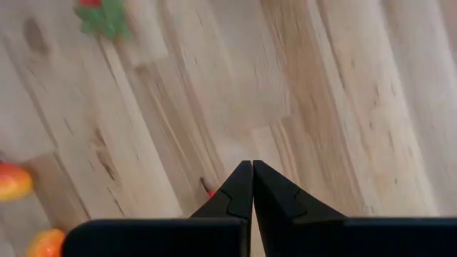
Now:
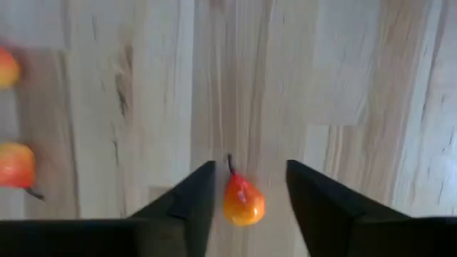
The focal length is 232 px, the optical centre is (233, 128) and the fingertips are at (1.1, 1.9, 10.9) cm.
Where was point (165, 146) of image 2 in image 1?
[152, 191]
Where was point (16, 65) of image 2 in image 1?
[29, 175]
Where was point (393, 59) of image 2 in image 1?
[296, 50]
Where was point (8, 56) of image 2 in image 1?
[23, 172]
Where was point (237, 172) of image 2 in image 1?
[213, 189]
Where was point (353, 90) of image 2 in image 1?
[274, 88]
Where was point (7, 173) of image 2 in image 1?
[49, 254]
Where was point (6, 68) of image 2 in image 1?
[23, 181]
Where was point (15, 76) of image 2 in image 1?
[31, 182]
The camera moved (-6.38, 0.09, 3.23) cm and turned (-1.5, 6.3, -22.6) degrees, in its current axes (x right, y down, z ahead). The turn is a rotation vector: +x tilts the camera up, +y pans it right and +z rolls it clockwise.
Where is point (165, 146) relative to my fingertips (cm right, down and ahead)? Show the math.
Same point in image 1: (152, 191)
Lens distortion: small
Corrected for the turn = (152, 191) rotated by (1.5, -6.3, 22.6) degrees = (105, 145)
Shift in x = 105 - 165 = -60 px
Pixels from centre = 105 - 233 = -128 px
Depth = (focal length * move right - pixels from centre * move ahead) / shift = (232 * (-6.38) - (-128) * 3.23) / (-60) = (-1480.16 - (-413.44)) / (-60) = -1066.72 / (-60) = 17.8 cm
Right of the camera = (x - centre x) * depth / focal length = (165 - 233) * 17.8 / 232 = -5.2 cm
Down from the camera = (y - centre y) * depth / focal length = (146 - 128) * 17.8 / 232 = 1.4 cm
Offset = (right, down, depth) - fingertips = (-5.2, 1.4, 17.8) - (1.1, 1.9, 10.9) = (-6.3, -0.5, 6.9) cm
Between the fingers? no
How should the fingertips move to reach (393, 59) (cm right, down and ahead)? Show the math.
Same point in image 1: (296, 50)
Lens distortion: small
Corrected for the turn = (296, 50) rotated by (1.5, -6.3, 22.6) degrees = (296, 71)
Shift in x = 296 - 393 = -97 px
Pixels from centre = 296 - 233 = 63 px
Depth = (focal length * move right - pixels from centre * move ahead) / shift = (232 * (-6.38) - 63 * 3.23) / (-97) = (-1480.16 - 203.49) / (-97) = -1683.65 / (-97) = 17.4 cm
Right of the camera: about 12.2 cm
Down from the camera: about -5.2 cm
Offset = (right, down, depth) - fingertips = (12.2, -5.2, 17.4) - (1.1, 1.9, 10.9) = (11.1, -7.1, 6.5) cm
Between the fingers? no
